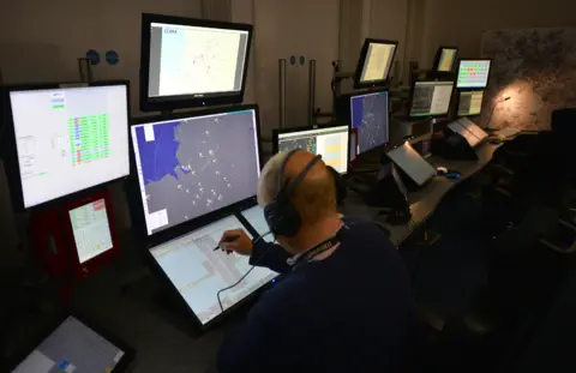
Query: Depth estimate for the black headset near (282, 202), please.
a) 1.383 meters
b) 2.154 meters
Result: a
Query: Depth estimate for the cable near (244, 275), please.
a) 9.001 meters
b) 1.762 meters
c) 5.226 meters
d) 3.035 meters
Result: b
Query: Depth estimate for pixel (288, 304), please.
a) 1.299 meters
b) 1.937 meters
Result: a
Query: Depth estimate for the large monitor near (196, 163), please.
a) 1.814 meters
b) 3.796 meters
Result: a
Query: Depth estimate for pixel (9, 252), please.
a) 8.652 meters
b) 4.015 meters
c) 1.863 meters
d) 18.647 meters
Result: c
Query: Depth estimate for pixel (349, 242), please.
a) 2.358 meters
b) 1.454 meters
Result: b
